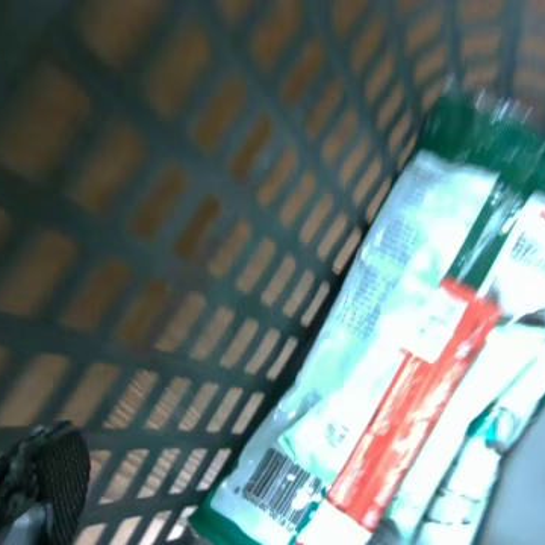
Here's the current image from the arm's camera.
How far away does the barcode at <280, 482> sit from the point where this was shot? I need it in mm. Number only. Answer: 267
What would you say the width of the barcode at <280, 482> is? I need it in mm. Number only. Answer: 34
